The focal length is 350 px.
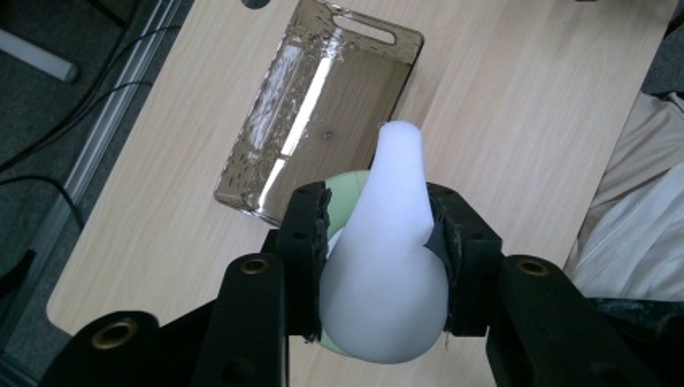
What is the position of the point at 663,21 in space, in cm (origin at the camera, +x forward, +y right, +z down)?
(42.9, 39.5, -21.2)

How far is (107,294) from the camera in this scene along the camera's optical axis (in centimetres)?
48.7

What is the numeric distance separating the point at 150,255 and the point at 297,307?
480mm

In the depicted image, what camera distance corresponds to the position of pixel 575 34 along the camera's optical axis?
44.1 cm

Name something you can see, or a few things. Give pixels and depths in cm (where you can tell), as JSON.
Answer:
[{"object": "green bottle shoulder", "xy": [342, 197]}, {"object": "tray", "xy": [323, 104], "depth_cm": 47.0}]

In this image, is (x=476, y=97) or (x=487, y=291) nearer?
(x=487, y=291)

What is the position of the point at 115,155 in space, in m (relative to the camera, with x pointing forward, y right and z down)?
(1.187, -0.774, -0.131)

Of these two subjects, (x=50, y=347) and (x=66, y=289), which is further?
(x=50, y=347)

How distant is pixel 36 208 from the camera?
3.970 feet

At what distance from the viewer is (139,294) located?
0.481 metres

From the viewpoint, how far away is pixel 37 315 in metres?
1.174

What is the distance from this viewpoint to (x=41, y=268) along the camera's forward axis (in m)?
1.186

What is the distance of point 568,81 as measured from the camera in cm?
43.5

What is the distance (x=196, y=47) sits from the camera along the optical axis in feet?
1.655

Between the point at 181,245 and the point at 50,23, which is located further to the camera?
the point at 50,23

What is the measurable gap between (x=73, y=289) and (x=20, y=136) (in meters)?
1.128

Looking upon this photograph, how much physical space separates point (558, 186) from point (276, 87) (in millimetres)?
368

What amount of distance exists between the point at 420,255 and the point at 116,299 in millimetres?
536
